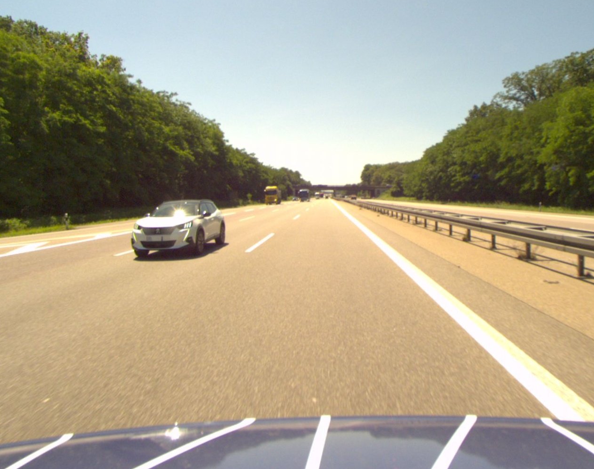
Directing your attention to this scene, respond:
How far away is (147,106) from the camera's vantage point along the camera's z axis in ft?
176

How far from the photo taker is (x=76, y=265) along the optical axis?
11934mm

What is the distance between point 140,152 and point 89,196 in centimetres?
821

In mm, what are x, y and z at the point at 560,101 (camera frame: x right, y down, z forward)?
(35899, -18110, 54629)

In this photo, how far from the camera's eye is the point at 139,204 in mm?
52280

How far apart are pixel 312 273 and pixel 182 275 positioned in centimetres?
291

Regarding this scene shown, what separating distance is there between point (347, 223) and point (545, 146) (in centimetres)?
4361

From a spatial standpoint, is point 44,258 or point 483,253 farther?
point 44,258

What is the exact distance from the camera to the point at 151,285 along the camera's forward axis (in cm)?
881

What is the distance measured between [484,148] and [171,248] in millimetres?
65972

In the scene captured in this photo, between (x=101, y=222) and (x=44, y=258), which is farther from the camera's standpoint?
(x=101, y=222)

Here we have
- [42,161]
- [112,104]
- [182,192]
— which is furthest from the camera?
[182,192]

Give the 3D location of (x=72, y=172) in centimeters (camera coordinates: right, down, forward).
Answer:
(-1934, -552, 3867)

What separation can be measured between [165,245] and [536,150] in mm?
51915

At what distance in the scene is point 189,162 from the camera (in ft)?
215

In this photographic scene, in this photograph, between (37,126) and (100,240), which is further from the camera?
(37,126)

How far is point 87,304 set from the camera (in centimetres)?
744

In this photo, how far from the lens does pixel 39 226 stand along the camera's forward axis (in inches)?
1232

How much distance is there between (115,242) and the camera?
18.0m

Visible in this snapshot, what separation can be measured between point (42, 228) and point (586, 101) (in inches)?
2041

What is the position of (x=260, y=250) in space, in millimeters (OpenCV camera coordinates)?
(-1064, 445, 13536)

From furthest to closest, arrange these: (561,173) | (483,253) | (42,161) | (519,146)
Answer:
(519,146) > (561,173) > (42,161) > (483,253)

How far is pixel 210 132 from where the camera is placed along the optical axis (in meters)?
74.7
